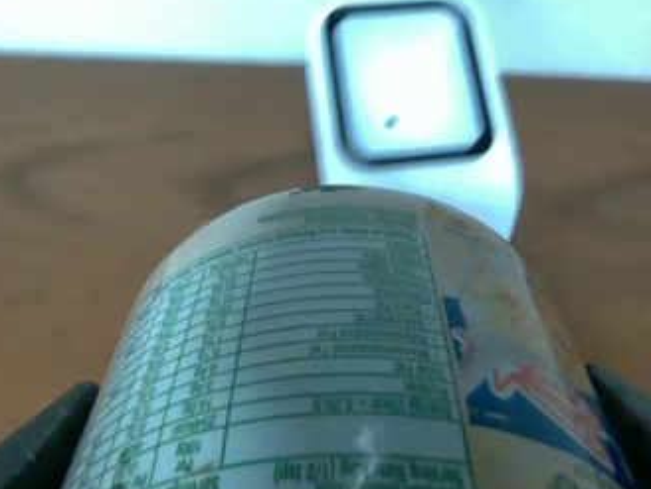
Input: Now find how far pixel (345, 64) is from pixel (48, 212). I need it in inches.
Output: Close to 7.2 inches.
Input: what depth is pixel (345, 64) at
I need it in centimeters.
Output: Roughly 30.2 centimeters from the viewpoint.
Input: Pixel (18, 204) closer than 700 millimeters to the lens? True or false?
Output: True
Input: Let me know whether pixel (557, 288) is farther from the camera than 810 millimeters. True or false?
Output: False
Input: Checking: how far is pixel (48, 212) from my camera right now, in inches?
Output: Pixel (48, 212) sits about 13.9 inches away.
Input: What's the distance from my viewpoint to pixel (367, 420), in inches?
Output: About 2.5 inches from the camera.
